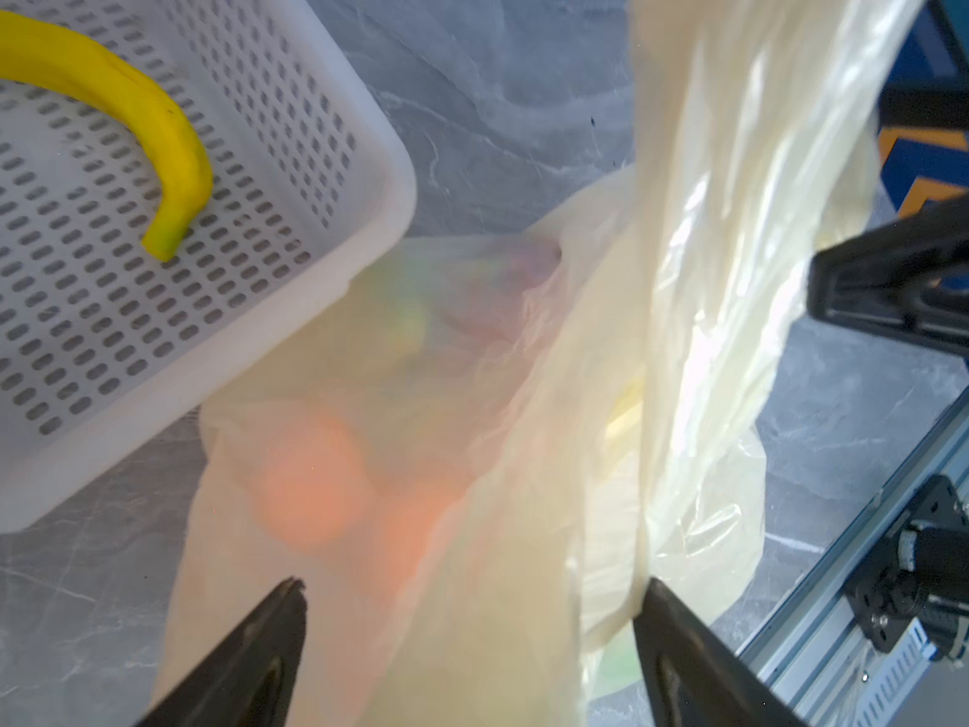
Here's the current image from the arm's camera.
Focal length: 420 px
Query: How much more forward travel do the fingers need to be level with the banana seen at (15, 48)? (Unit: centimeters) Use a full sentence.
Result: Only counting the approach direction, the banana seen at (15, 48) is forward of the fingertip plane by 20.2 cm.
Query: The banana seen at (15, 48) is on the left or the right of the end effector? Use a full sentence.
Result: Measured against the claw, the banana seen at (15, 48) lies left.
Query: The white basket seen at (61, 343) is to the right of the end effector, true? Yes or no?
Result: No.
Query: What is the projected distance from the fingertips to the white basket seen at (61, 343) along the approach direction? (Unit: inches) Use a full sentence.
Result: To be level with the white basket seen at (61, 343), the gripper must still advance 5.9 in.
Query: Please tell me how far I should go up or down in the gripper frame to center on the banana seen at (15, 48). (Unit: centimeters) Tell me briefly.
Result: Move the gripper 12.9 cm up.
